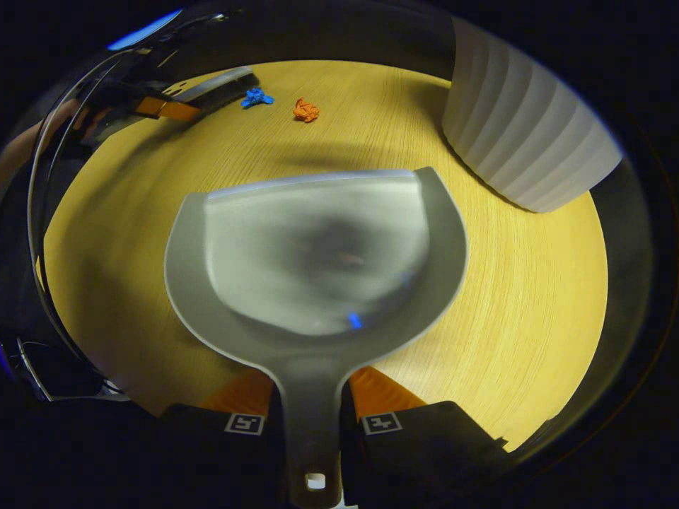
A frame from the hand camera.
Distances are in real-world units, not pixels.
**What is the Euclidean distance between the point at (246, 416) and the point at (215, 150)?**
Close to 26.9 cm.

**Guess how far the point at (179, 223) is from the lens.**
It's roughly 14.1 cm from the lens.

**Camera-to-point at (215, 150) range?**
Around 20.0 cm.

